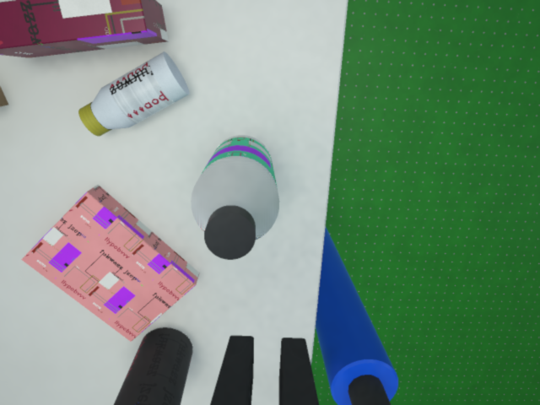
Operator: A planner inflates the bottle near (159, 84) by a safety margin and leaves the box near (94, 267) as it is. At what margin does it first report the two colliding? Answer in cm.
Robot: ~6cm
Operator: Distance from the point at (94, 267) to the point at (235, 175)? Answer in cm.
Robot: ~24cm
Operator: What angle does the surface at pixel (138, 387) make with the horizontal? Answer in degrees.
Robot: ~90 deg
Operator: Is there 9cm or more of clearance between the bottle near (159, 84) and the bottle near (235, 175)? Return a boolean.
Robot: false
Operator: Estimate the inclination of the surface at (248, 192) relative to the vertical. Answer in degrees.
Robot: ~28 deg
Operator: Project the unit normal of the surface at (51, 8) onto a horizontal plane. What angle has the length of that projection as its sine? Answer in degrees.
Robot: ~0 deg
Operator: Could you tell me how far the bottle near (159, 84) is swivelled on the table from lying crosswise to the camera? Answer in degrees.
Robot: ~27 deg
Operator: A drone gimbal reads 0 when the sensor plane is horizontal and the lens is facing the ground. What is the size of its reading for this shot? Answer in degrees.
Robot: ~19 deg
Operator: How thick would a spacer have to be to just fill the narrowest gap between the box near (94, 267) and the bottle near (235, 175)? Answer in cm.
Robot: ~10cm
